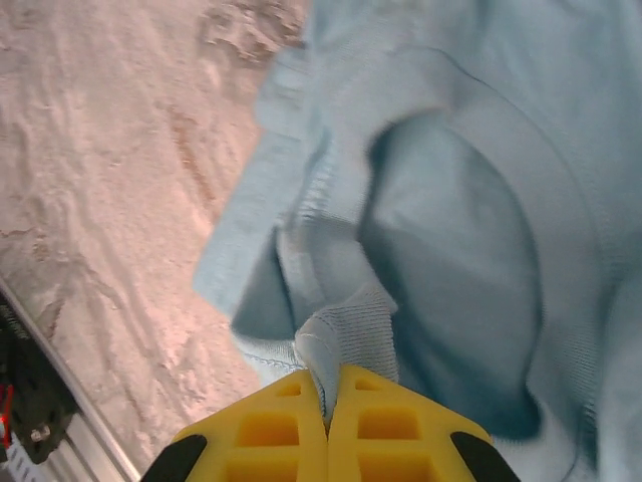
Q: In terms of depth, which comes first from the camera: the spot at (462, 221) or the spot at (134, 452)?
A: The nearer one is the spot at (462, 221).
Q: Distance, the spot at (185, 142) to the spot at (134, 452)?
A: About 21.7 cm, straight-line.
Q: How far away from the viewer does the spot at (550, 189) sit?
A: Roughly 13.9 cm.
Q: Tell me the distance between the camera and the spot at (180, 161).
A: The depth is 24.9 cm.
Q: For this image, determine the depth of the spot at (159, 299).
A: The spot at (159, 299) sits about 25.9 cm away.
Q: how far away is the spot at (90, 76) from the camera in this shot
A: Depth: 28.9 cm.
